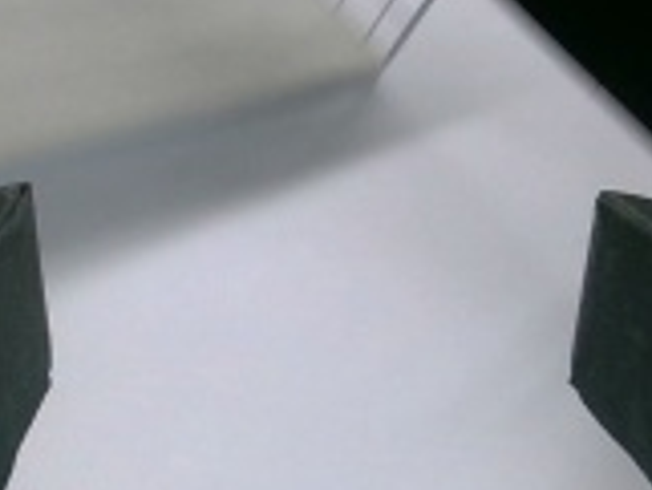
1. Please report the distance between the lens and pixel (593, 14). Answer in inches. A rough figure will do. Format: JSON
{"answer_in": 30}
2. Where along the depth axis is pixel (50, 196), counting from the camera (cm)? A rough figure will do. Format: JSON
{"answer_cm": 32}
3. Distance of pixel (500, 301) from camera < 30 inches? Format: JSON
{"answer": true}
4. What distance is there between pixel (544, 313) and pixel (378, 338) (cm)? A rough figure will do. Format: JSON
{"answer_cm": 11}
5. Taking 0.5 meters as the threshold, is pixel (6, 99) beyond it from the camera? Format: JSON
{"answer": false}
